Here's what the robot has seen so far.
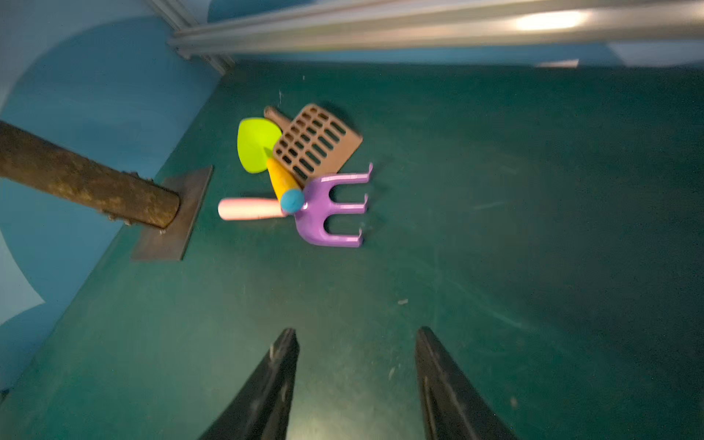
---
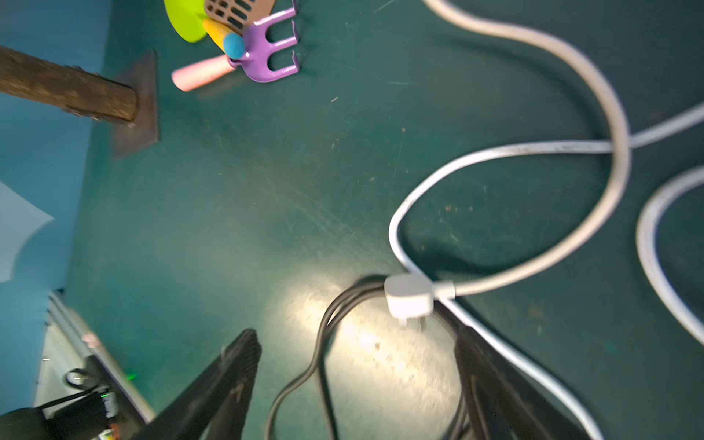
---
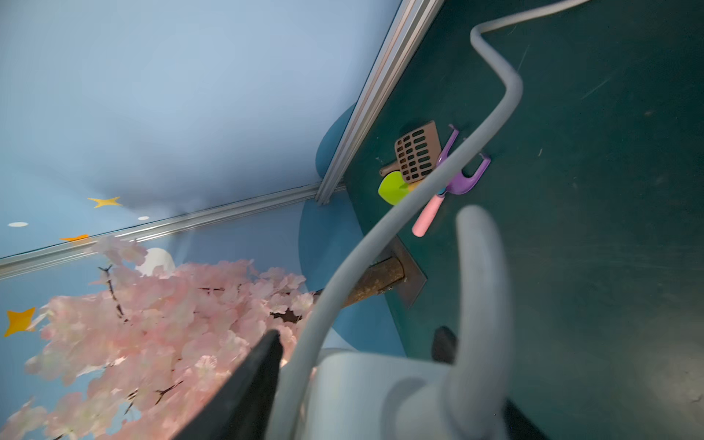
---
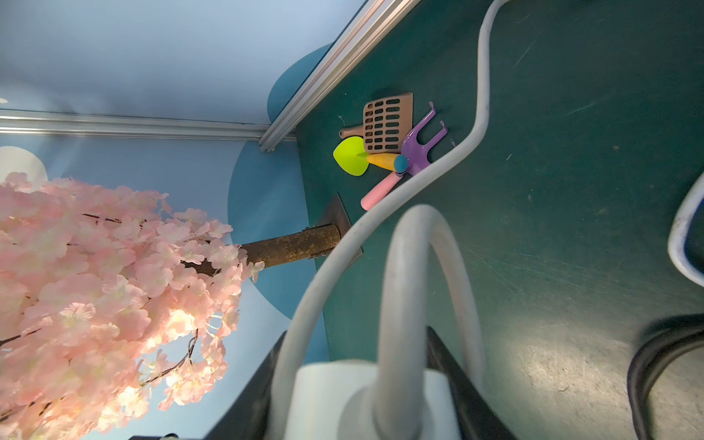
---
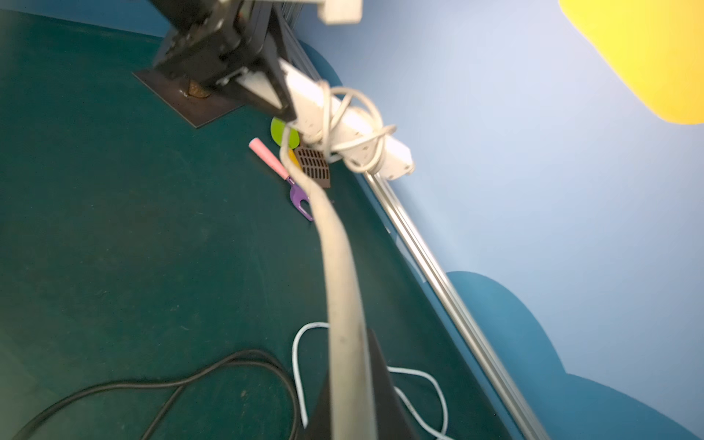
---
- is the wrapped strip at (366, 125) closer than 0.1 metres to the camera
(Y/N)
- N
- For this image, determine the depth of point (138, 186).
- 0.381 metres
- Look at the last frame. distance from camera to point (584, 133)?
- 0.384 metres
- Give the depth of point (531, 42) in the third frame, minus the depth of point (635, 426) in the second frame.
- 0.095 metres
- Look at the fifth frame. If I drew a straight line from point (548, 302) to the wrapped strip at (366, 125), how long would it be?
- 0.474 metres
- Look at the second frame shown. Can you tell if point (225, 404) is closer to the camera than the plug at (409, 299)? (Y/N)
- Y
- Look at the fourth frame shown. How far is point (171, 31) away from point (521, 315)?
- 0.569 metres
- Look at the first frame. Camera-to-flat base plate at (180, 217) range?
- 0.388 metres
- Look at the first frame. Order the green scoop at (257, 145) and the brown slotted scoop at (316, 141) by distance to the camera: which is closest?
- the brown slotted scoop
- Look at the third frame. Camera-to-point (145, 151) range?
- 0.406 metres
